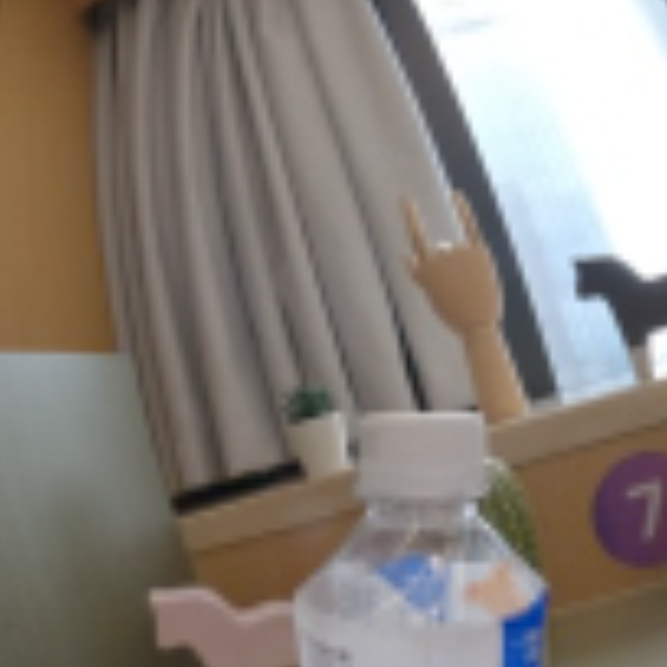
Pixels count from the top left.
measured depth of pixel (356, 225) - 0.912 m
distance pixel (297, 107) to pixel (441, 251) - 0.489 m
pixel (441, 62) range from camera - 1.119 m
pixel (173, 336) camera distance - 0.924 m
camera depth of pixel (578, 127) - 1.157 m
